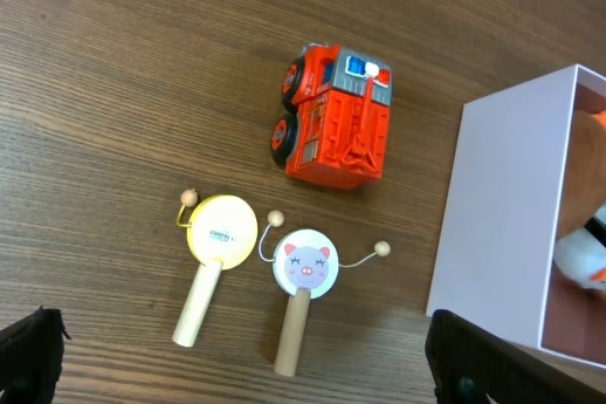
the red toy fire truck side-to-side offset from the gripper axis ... 5 centimetres to the right
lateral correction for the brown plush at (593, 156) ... right
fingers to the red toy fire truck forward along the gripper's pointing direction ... 15 centimetres
